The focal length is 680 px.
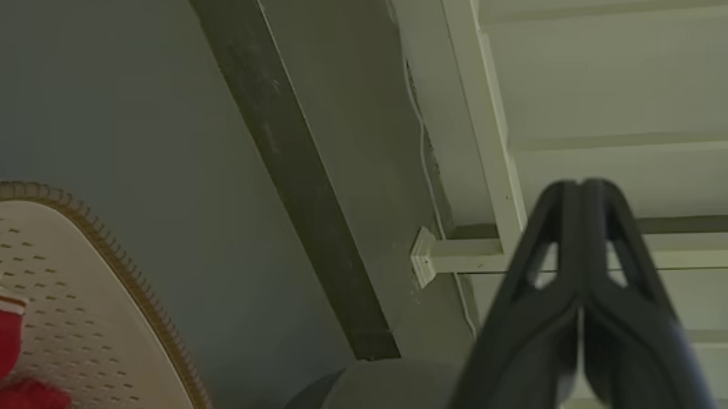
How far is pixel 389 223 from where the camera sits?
102.3 cm

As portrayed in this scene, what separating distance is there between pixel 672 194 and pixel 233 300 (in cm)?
73.6

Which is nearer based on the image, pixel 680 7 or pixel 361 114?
pixel 680 7

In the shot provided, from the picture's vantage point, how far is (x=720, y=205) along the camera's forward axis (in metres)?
1.083

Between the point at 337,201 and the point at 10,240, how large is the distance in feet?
1.491

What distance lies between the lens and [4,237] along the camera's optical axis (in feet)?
1.545

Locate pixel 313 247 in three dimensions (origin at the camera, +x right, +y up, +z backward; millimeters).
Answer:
(-62, -55, -952)

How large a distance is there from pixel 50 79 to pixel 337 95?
34.7cm

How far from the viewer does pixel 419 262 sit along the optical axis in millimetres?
1112

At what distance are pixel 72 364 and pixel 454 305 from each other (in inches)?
32.47

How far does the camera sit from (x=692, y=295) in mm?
1176

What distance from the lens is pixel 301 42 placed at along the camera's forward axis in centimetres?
81.3

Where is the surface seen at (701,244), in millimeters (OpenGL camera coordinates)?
(501, -65, -941)

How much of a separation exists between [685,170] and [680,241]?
0.578 ft

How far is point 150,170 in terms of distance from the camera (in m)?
0.718

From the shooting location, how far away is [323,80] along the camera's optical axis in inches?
33.80

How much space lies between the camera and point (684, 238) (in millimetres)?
955

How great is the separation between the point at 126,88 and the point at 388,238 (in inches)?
17.38

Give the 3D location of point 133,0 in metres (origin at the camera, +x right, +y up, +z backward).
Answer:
(-0.211, 0.193, -0.698)
